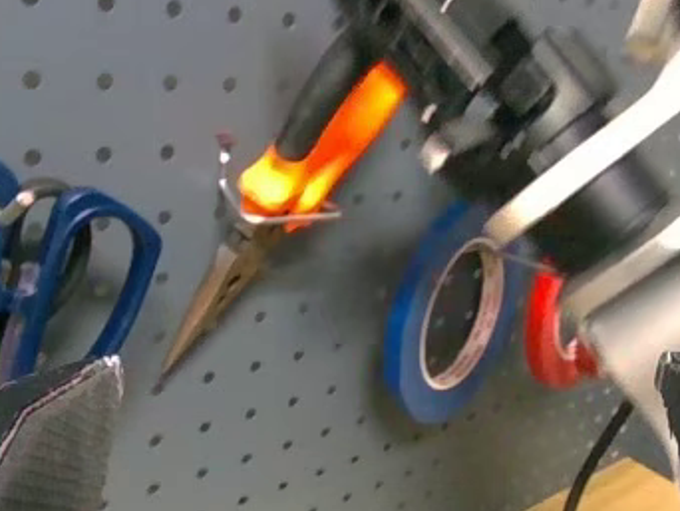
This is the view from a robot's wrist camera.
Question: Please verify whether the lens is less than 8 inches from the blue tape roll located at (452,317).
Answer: no

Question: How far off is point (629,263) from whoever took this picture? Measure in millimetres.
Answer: around 244 millimetres

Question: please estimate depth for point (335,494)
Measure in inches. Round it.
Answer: around 16 inches

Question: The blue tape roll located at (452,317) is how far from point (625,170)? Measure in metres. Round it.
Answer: around 0.18 metres

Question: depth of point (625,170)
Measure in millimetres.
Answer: around 249 millimetres

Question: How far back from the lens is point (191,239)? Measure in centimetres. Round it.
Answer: around 30 centimetres

